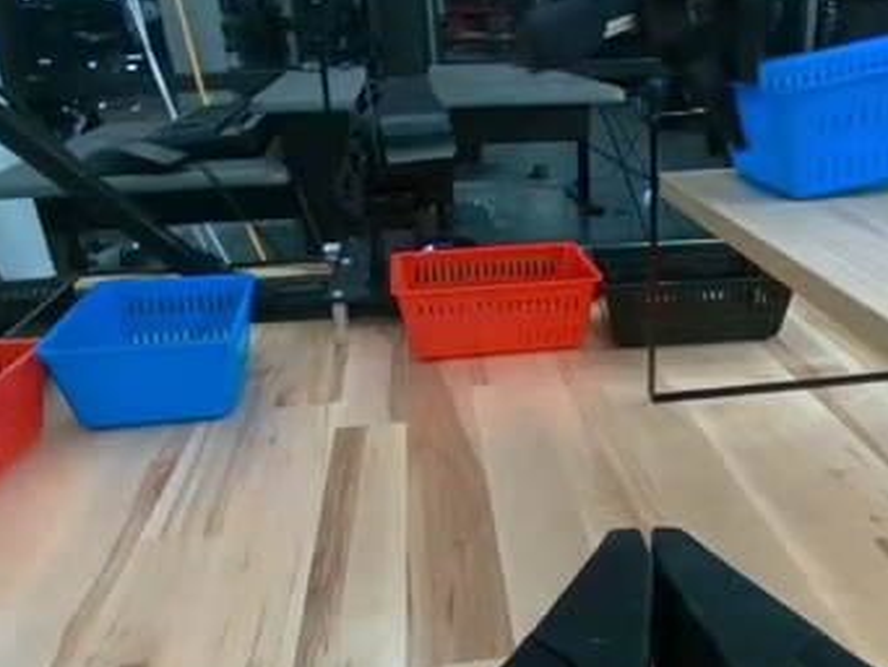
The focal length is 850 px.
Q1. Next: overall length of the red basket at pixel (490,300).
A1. 5.6 inches

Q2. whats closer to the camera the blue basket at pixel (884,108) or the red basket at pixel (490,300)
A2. the blue basket

